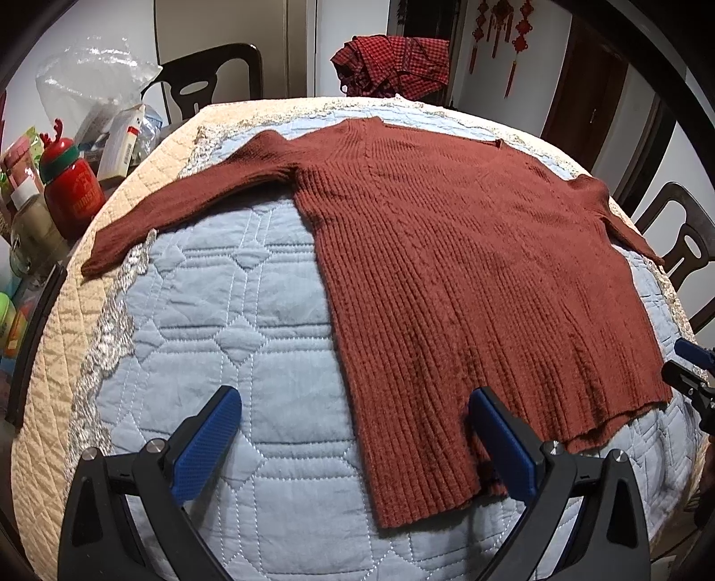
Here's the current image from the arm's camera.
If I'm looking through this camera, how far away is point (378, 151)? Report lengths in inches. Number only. 10.0
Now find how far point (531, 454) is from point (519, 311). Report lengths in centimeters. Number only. 10.0
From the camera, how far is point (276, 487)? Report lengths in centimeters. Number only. 9.3
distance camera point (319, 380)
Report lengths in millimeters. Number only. 123
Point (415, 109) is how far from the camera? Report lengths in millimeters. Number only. 418
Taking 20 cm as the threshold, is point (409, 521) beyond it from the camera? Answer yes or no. No.
